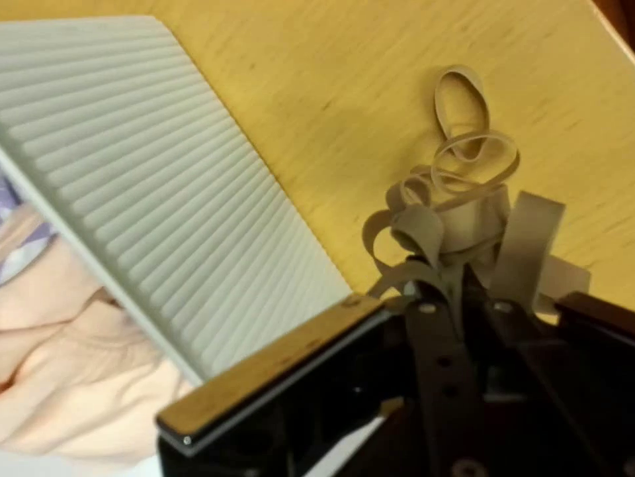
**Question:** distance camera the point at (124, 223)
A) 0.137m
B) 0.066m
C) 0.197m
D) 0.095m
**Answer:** C

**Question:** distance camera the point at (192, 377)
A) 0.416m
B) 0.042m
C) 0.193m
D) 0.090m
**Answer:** C

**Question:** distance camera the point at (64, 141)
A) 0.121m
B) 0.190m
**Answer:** B

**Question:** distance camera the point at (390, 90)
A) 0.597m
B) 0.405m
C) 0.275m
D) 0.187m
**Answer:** C

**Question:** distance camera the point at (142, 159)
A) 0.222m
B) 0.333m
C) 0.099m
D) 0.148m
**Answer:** A

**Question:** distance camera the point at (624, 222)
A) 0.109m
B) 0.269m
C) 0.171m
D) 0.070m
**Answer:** B

